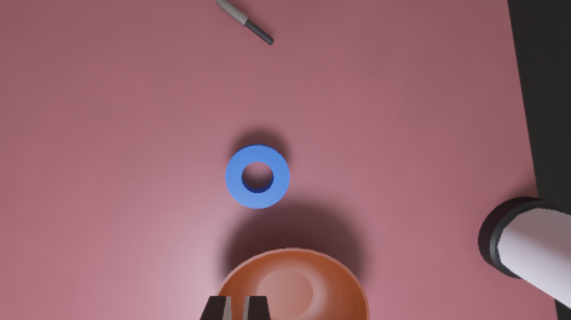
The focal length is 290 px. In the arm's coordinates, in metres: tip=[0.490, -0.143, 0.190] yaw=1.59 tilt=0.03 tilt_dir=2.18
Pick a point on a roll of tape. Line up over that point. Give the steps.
Roll of tape: at (257, 193)
Going straight down, the gripper lands at: (247, 197)
Offset right in the image: about 0.009 m
Offset up in the image: about 0.004 m
Image right, in the arm's axes = (cos(yaw), sin(yaw)) = (cos(1.59), sin(1.59)) = (-0.019, 1.000)
Image up, in the arm's axes = (-sin(yaw), cos(yaw)) = (-1.000, -0.019)
Move = offset right * image right + offset up * image up = 0.009 * (-0.019, 1.000) + 0.004 * (-1.000, -0.019) = (-0.004, 0.009) m
Target = tip + move = (0.490, -0.143) + (-0.004, 0.009) = (0.486, -0.134) m
Distance to move = sqrt((-0.004)^2 + 0.009^2) = 0.010 m
Lined up already (within 0.02 m)? 0.010 < 0.02, so yes
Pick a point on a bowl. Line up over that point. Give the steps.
Bowl: at (301, 308)
Going straight down, the gripper lands at: (247, 197)
Offset right in the image: about 0.060 m
Offset up in the image: about -0.138 m
Image right, in the arm's axes = (cos(yaw), sin(yaw)) = (cos(1.59), sin(1.59)) = (-0.019, 1.000)
Image up, in the arm's axes = (-sin(yaw), cos(yaw)) = (-1.000, -0.019)
Move = offset right * image right + offset up * image up = 0.060 * (-0.019, 1.000) + (-0.138) * (-1.000, -0.019) = (0.137, 0.063) m
Target = tip + move = (0.490, -0.143) + (0.137, 0.063) = (0.627, -0.080) m
Distance to move = sqrt(0.137^2 + 0.063^2) = 0.151 m
Lined up already (within 0.02 m)? 0.151 >= 0.02, so no
